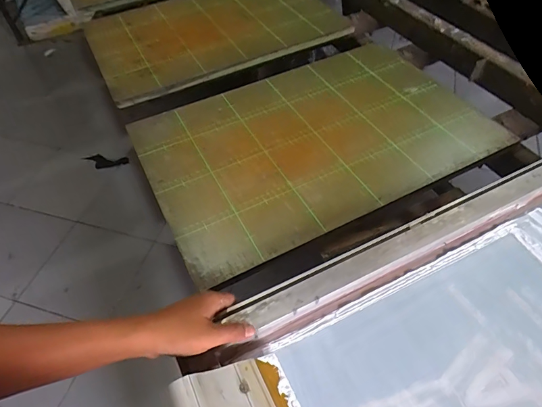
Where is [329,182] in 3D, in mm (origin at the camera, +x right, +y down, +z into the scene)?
(95, -34, 634)

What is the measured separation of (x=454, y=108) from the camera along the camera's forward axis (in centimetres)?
73.0

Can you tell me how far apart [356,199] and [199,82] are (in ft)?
1.511

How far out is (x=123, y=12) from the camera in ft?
3.450

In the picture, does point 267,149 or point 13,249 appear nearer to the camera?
point 267,149

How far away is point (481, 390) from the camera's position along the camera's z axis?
0.422m

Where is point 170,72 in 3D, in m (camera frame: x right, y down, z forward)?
(-0.222, -0.291, 0.862)

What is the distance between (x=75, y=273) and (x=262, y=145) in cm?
131.4

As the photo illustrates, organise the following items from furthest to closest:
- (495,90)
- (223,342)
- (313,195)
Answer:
(495,90) > (313,195) > (223,342)

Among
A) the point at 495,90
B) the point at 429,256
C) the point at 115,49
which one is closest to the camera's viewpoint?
the point at 429,256

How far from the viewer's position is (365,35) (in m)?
1.051

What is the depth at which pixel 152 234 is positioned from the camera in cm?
168.8

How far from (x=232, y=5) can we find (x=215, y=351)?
3.206 feet

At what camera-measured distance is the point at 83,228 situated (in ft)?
5.800

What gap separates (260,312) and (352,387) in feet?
0.432

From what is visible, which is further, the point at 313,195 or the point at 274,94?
the point at 274,94

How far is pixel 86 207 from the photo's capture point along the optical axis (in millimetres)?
1815

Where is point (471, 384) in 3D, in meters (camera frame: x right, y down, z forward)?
(0.219, 0.198, 0.426)

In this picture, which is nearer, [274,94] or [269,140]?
[269,140]

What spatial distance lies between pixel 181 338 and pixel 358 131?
47.0cm

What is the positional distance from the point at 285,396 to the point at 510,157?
612 millimetres

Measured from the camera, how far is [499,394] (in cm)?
41.9

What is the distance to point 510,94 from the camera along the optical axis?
2.437 feet
